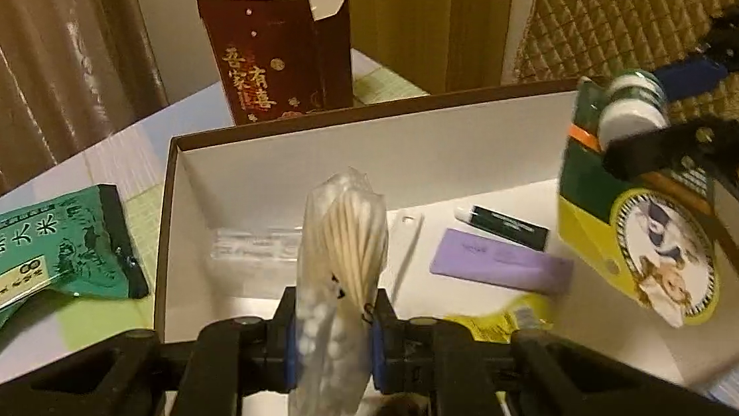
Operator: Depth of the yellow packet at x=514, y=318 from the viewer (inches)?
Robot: 14.1 inches.
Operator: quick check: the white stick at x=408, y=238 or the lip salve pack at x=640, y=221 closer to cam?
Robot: The lip salve pack.
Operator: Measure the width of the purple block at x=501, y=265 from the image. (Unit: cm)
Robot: 3.6 centimeters.
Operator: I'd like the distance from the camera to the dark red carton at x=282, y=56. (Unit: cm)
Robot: 42.6 centimeters.
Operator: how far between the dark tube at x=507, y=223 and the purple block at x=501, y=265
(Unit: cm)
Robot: 5.3 centimeters.
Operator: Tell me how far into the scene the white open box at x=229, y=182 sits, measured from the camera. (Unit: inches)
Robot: 14.9 inches.
